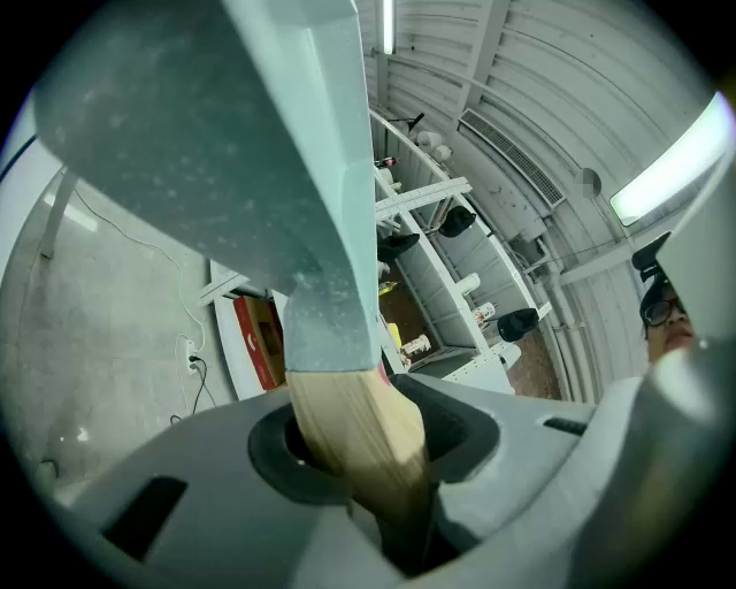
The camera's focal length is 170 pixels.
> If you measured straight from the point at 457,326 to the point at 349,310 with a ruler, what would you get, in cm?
103.1 centimeters.
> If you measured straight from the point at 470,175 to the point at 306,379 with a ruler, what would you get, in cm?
209.2 centimeters.
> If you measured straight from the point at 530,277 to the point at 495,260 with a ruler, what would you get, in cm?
78.0 centimeters.
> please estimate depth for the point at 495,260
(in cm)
91.3 centimeters.
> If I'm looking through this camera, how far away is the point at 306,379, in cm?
6.4 centimeters.
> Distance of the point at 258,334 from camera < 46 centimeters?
No.
